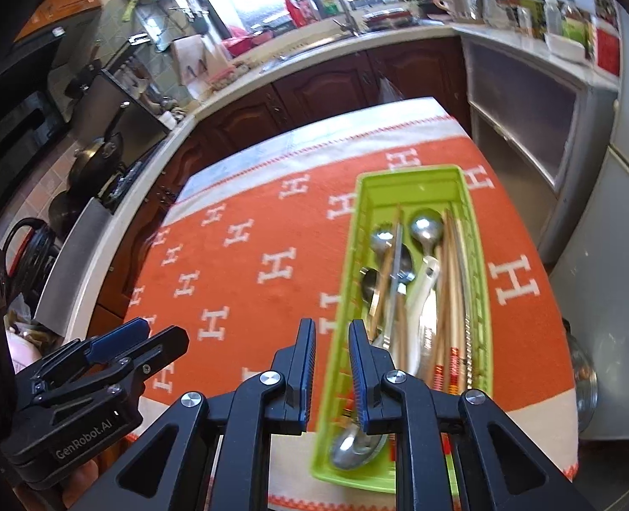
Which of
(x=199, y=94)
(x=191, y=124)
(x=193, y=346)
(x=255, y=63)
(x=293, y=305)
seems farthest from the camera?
(x=255, y=63)

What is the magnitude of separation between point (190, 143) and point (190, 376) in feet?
2.940

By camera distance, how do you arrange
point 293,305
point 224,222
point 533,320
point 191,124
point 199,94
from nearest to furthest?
1. point 533,320
2. point 293,305
3. point 224,222
4. point 191,124
5. point 199,94

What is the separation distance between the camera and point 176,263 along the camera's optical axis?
0.436m

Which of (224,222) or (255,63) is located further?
(255,63)

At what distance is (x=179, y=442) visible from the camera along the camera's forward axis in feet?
0.155

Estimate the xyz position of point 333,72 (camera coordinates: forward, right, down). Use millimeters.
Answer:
(788, 57, -684)

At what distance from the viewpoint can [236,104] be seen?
87.6 cm

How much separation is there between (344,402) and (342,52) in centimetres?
100.5

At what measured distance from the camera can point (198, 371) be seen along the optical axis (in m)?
0.280

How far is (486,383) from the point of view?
127 millimetres

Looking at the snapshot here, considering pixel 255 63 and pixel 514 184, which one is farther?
pixel 255 63

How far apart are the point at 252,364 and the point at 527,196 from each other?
0.884 meters

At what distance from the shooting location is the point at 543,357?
14.3cm

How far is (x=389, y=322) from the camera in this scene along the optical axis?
8.04 inches

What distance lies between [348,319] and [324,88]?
0.937 meters

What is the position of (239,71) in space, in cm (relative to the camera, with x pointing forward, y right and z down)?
(107.7, -41.2, -98.0)

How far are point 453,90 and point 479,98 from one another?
5.49 inches

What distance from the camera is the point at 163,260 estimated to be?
46.6cm

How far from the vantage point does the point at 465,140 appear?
0.329 metres

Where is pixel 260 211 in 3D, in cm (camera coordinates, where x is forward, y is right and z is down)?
(41.0, -8.8, -7.2)

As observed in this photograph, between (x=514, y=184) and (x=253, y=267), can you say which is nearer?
(x=253, y=267)

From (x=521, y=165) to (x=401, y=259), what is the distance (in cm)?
72.9
